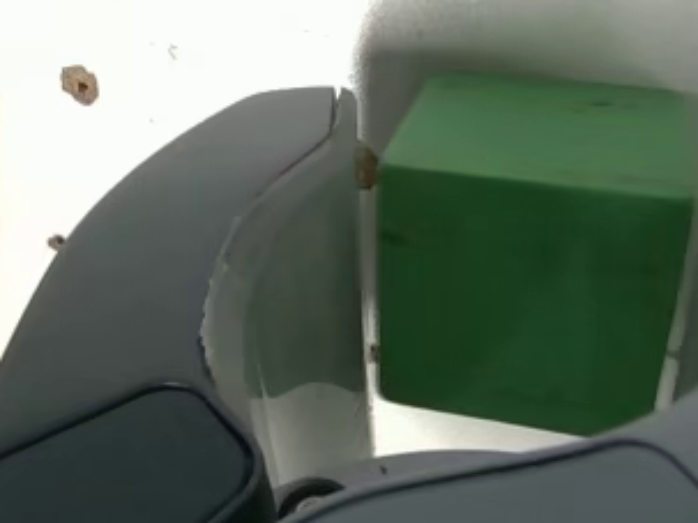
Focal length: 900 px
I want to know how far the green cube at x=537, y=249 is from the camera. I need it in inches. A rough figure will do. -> 5 inches
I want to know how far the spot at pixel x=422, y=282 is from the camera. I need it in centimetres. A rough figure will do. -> 12 centimetres
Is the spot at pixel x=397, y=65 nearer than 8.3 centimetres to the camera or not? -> no
